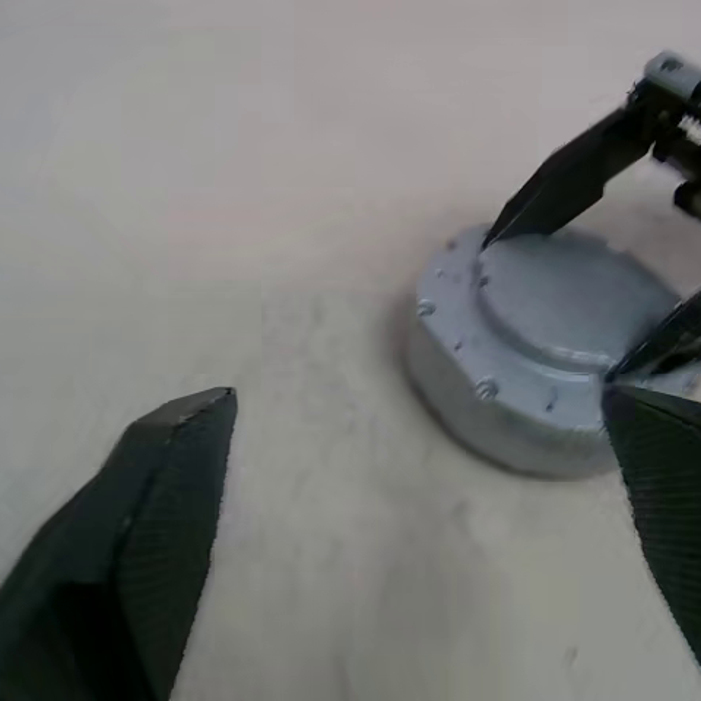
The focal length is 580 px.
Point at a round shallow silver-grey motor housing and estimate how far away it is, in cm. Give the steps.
Position in the image: (525, 320)
Edges: (416, 301), (605, 372)
Size in the image = √((605 − 416)² + (372 − 301)²) = 202 px
Real size ≈ 5.9 cm
Distance from the camera = focal length × real size / size in the image = 580 × 5.9 / 202 = 16.9 cm
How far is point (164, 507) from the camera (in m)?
0.068
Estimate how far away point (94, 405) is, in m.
0.176
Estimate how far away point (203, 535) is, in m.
0.082
